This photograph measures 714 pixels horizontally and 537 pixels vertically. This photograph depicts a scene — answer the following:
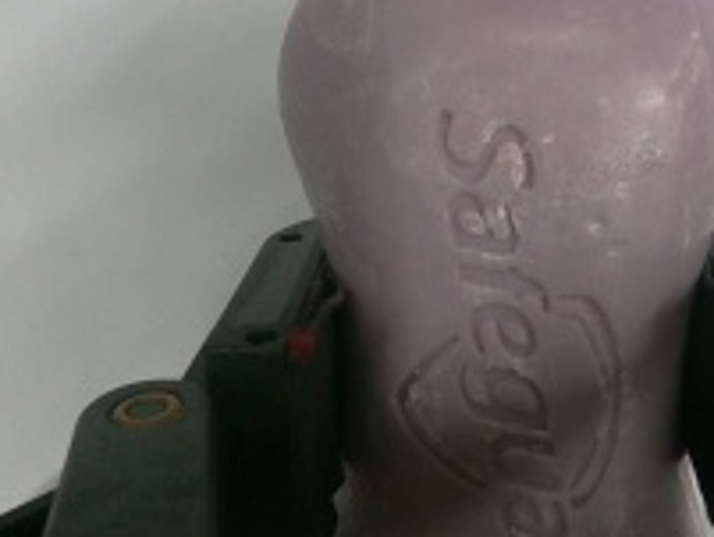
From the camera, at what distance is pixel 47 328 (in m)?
0.18

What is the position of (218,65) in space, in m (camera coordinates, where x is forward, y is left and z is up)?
(0.165, 0.029, 0.043)

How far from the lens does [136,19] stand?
165 millimetres

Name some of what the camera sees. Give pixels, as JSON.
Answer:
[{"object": "soap", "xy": [516, 311]}]

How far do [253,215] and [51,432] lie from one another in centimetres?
6.8

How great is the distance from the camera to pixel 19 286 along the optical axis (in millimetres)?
177

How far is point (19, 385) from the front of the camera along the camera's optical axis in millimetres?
180

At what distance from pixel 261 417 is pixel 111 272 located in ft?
0.36

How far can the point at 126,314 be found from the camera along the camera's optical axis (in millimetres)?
176

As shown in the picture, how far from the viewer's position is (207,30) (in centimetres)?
16.4

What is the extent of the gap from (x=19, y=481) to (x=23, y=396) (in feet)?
0.07

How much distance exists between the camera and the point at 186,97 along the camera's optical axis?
0.17m

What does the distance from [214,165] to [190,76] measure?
19mm

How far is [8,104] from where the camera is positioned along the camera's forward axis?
170mm

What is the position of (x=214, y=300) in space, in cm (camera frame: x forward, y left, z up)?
(17.4, 3.1, -0.7)
